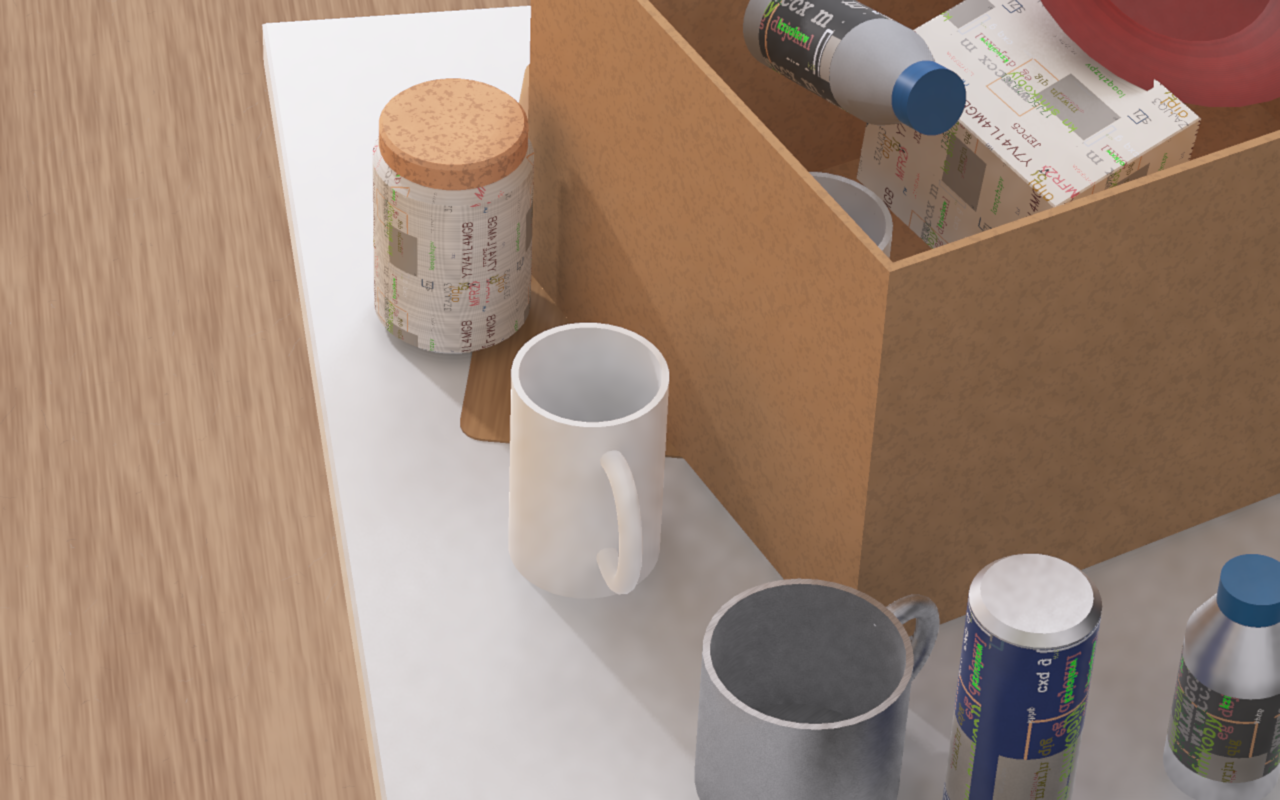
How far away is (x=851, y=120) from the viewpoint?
1965mm

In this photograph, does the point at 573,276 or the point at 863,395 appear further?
the point at 573,276

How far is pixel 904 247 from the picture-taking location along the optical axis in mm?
1933

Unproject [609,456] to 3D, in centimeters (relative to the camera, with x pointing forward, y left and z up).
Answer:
(168.9, 1.3, -2.4)

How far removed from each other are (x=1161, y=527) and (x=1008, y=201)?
164 millimetres

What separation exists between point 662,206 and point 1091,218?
218mm

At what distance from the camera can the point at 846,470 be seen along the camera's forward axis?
1.670 m

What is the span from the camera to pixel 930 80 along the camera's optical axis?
1695mm

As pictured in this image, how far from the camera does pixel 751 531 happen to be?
1.776m

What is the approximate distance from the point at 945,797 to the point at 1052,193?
0.277 m

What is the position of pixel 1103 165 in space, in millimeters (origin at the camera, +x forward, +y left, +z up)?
(1749, -205, 104)

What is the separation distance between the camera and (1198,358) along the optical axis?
1720 mm

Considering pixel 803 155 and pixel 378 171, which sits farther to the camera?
pixel 803 155

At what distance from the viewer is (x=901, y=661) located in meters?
1.636

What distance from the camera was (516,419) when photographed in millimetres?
1707

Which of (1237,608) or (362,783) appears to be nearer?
(1237,608)

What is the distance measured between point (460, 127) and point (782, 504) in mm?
235
